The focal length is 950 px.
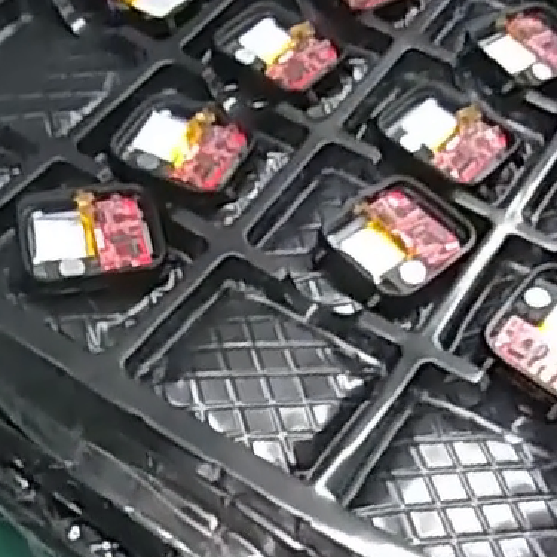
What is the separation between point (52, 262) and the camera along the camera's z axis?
0.908ft

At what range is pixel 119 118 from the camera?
1.044ft

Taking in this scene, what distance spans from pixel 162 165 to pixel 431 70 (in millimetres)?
111

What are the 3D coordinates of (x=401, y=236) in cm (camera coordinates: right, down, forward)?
(3.8, -1.3, 30.0)

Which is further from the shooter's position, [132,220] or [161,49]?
[161,49]

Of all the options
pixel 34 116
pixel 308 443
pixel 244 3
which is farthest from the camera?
pixel 244 3

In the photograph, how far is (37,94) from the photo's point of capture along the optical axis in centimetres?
33.3

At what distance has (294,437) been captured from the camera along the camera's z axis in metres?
0.257

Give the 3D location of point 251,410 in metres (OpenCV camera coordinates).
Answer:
(-0.007, 0.036, 0.258)

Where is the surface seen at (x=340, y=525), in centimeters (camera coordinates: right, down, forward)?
(1.5, 6.1, 23.2)

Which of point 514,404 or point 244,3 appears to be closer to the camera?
point 514,404

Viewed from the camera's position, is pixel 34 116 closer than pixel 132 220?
No

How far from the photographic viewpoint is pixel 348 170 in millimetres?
323

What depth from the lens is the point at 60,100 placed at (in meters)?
0.332

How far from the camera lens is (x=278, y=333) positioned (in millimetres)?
277

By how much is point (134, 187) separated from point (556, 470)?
0.151 m

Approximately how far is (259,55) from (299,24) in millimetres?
24

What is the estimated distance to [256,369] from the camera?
0.267 metres

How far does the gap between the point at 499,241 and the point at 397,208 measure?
0.109ft

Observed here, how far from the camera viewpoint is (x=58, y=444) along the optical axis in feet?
0.903

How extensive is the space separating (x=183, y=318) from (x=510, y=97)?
151 millimetres

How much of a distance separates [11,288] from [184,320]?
2.05 inches

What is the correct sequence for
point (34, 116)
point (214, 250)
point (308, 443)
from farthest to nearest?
point (34, 116), point (214, 250), point (308, 443)
